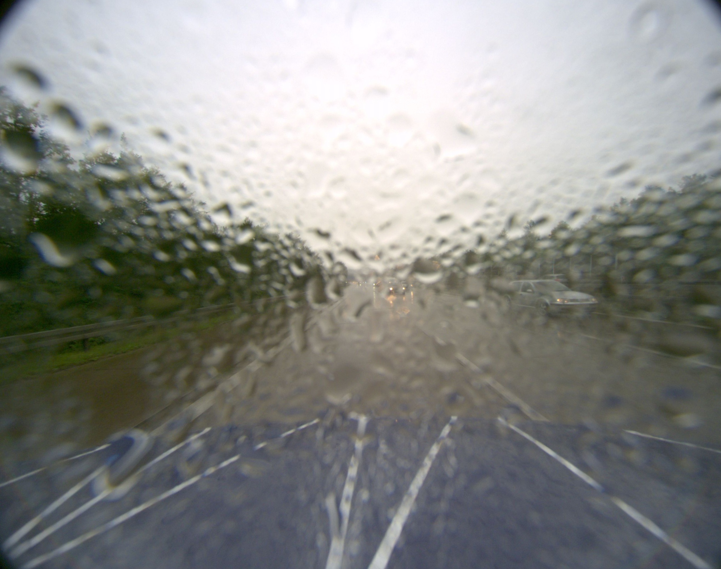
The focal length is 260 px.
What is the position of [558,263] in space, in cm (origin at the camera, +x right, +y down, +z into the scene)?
(3653, -390, 4770)

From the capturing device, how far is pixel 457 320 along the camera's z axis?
11.2m

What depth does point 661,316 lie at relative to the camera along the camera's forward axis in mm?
9204

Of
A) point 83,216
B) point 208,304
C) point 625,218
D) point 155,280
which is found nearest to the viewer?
point 83,216

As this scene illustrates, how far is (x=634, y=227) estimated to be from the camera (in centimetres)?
3497

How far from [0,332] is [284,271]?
89.6 feet

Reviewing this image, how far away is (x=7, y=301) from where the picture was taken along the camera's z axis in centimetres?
786

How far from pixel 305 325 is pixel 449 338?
18.5ft

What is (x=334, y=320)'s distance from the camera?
11.9m

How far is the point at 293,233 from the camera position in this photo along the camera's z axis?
4362 cm

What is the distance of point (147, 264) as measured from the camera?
1448cm

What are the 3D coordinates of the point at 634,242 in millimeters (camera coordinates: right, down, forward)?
(36323, -5533, 33968)

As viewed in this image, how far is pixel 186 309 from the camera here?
1489 centimetres

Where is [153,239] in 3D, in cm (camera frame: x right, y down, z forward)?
(-1070, -233, 1381)

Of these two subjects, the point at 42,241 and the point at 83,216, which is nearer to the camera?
the point at 42,241

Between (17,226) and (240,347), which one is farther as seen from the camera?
(17,226)

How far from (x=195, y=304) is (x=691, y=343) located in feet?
69.8

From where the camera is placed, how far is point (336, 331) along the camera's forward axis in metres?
9.20

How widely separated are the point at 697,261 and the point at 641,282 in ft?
19.4

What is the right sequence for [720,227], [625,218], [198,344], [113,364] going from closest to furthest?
[113,364] < [198,344] < [720,227] < [625,218]

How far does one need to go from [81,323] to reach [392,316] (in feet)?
38.7

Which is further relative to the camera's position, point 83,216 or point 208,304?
point 208,304

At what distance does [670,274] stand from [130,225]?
50.5 metres
